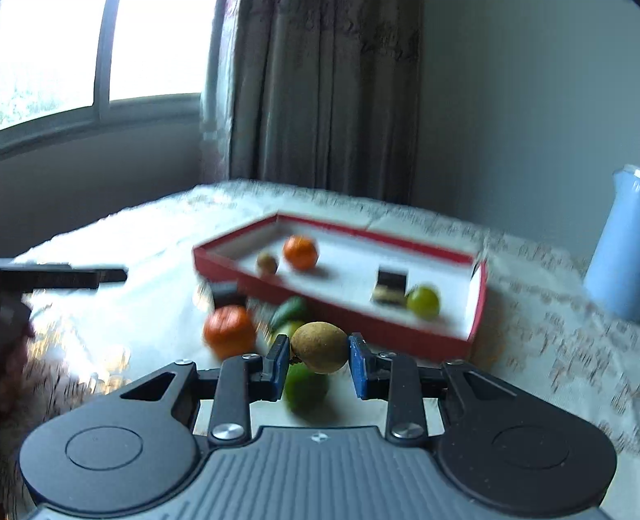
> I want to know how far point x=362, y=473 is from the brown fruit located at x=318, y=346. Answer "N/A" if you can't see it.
8.2 cm
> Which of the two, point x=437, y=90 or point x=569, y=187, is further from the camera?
Point x=437, y=90
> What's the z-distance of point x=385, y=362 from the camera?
9.4 cm
